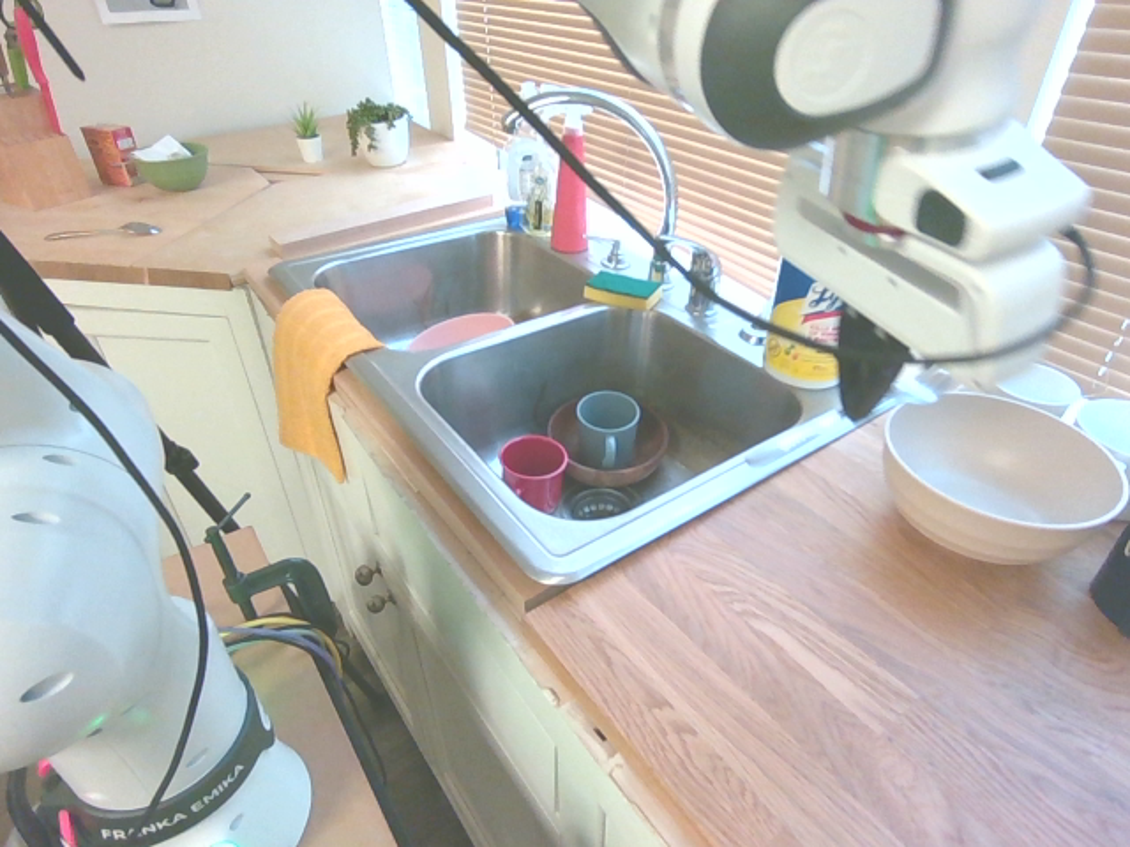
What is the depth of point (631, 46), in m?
0.367
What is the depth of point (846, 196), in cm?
37.7
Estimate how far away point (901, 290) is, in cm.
39.9
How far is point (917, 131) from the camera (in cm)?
33.2
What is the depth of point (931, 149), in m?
0.335
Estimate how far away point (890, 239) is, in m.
0.383
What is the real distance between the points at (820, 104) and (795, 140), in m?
0.018
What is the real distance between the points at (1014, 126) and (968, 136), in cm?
3.3
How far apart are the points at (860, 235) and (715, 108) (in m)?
0.166
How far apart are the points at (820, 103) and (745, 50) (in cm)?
3.9
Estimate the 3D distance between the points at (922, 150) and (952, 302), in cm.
8.1
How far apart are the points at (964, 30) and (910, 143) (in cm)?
5.1
